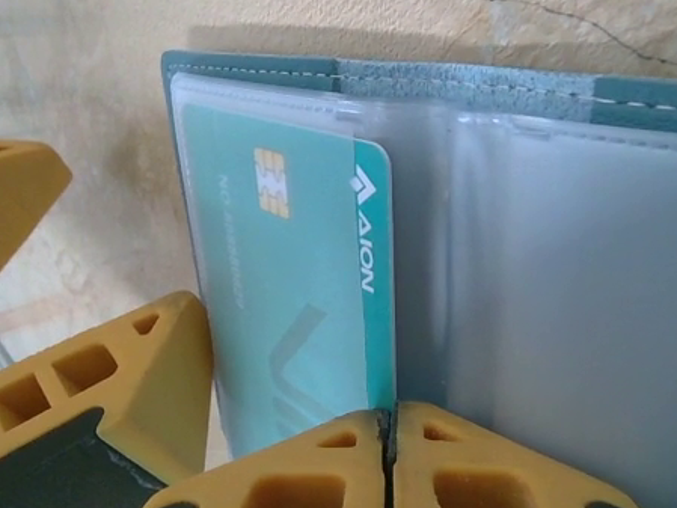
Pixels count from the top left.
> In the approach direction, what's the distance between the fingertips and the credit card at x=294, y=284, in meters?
I'd say 0.018 meters.
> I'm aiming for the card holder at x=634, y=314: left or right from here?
Pretty sure it's right.
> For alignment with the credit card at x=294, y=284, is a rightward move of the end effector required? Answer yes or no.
No
